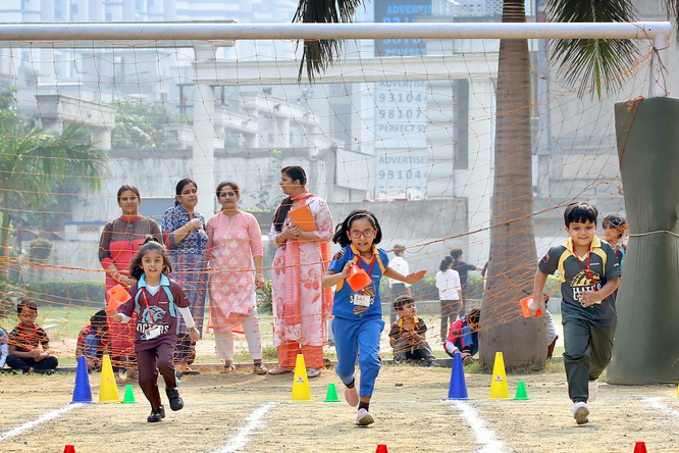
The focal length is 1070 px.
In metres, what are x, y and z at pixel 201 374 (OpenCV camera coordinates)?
(-1.70, 1.83, 13.29)

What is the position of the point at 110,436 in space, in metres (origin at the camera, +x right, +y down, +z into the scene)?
(-1.68, 1.54, 7.95)

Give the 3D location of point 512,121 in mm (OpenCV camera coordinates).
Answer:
(2152, -1302, 13349)

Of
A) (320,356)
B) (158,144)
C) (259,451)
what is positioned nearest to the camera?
(259,451)

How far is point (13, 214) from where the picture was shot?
5519 centimetres

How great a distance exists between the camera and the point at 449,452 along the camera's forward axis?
6.88 m

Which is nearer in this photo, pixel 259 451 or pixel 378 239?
pixel 259 451

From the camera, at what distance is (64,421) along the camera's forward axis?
8877 millimetres

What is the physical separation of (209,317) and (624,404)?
5529mm

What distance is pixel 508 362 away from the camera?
1296 centimetres

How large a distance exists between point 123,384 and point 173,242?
1737mm

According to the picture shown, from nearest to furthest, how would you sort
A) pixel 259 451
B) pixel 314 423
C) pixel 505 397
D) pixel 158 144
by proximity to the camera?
pixel 259 451, pixel 314 423, pixel 505 397, pixel 158 144

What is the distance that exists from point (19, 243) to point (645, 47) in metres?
33.3

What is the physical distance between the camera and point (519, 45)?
13510 millimetres

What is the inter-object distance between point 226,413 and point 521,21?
7.01 m

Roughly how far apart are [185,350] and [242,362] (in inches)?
41.0

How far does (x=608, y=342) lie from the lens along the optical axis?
834 cm

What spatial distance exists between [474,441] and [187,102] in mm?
65595

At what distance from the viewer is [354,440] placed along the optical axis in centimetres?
750

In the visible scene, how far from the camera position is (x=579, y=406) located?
26.1ft

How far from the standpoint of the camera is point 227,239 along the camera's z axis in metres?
12.7

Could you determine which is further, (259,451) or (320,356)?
(320,356)

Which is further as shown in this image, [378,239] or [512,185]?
[512,185]
